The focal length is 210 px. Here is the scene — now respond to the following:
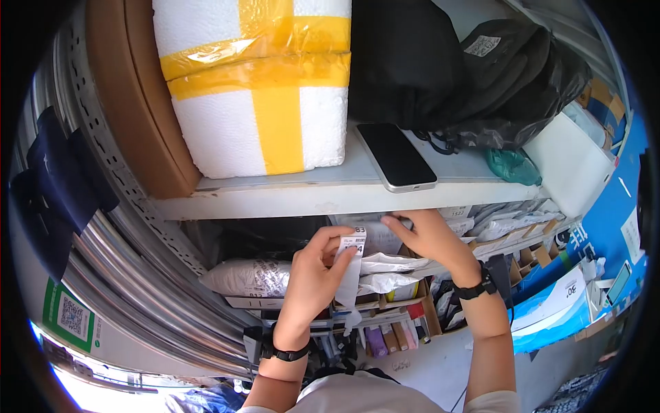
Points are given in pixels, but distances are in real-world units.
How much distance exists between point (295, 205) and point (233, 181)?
84mm

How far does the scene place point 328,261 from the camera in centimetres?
31.1

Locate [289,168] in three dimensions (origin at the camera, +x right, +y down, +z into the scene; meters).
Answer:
(-0.049, -0.040, 0.242)

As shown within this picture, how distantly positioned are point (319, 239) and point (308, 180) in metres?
0.076

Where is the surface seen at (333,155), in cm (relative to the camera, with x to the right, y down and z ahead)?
(0.2, -5.3, 23.6)

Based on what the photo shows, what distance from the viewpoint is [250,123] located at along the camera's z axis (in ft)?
0.633

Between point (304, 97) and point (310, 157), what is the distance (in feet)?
0.239

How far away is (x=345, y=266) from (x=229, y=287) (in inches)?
8.05

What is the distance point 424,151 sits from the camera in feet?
0.969

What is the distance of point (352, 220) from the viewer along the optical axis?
390 mm

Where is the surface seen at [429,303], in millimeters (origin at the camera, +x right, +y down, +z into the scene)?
(340, 350, 617)

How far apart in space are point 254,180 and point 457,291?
349 millimetres

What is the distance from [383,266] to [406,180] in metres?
0.144

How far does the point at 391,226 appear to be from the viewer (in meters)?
0.323

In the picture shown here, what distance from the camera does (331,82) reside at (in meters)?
0.171

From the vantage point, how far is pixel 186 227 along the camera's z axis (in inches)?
14.50

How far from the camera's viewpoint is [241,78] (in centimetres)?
15.5

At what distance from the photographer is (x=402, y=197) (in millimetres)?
264
